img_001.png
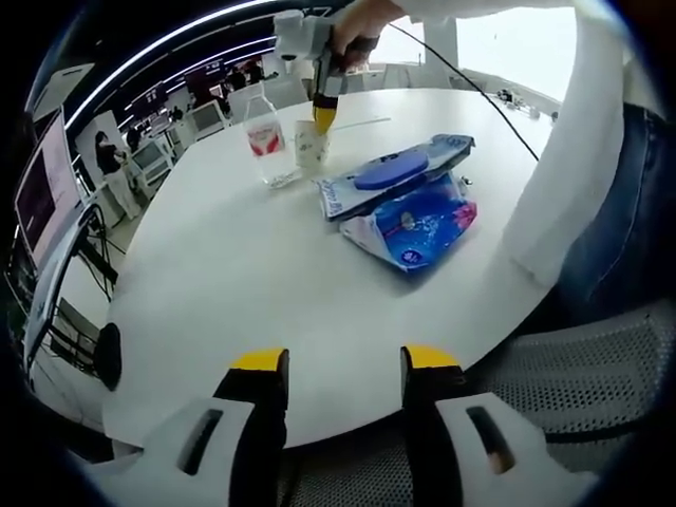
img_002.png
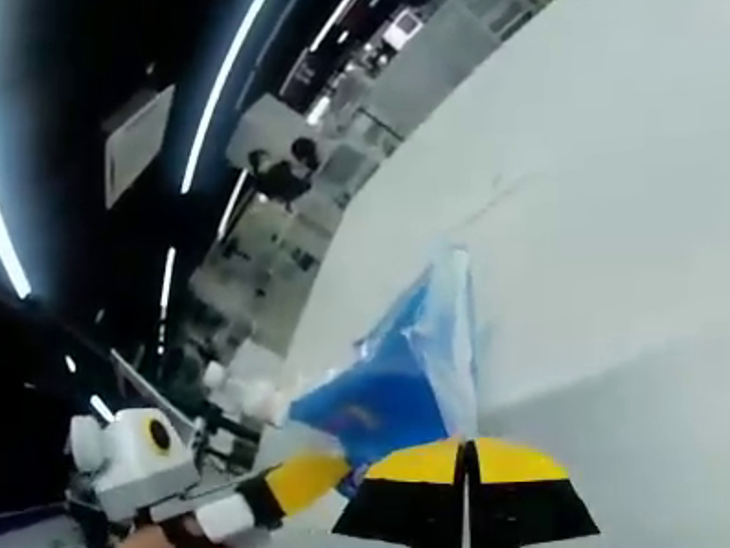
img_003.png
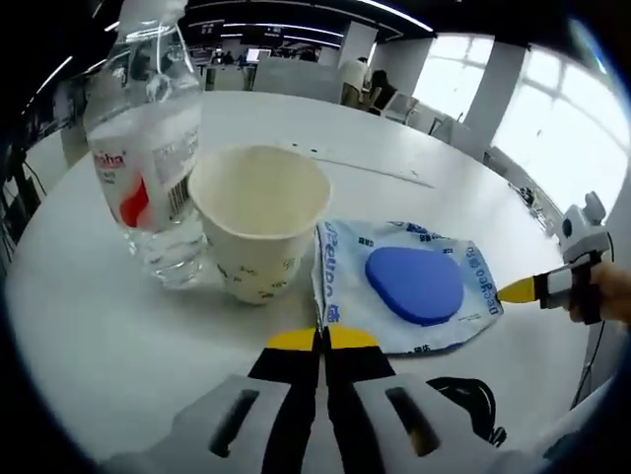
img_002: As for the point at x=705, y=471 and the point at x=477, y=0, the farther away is the point at x=477, y=0.
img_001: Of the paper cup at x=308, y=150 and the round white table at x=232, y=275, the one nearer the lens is the round white table.
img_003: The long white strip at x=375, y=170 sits 321 millimeters from the camera.
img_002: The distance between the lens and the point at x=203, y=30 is 3143 millimeters.
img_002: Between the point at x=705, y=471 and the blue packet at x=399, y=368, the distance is 145 millimeters.
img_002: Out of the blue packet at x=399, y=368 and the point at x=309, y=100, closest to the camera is the blue packet at x=399, y=368.
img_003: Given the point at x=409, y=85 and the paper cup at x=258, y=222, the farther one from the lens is the point at x=409, y=85.
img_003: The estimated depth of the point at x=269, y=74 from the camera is 759 millimeters.
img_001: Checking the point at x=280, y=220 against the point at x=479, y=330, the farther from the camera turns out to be the point at x=280, y=220.
